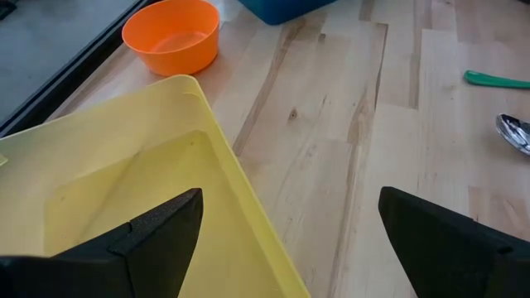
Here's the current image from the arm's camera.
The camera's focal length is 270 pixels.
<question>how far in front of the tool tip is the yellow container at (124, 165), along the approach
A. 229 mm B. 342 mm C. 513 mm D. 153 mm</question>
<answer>D</answer>
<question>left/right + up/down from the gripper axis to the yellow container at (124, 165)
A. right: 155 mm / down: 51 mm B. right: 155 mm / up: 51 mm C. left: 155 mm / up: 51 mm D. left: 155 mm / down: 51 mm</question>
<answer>D</answer>
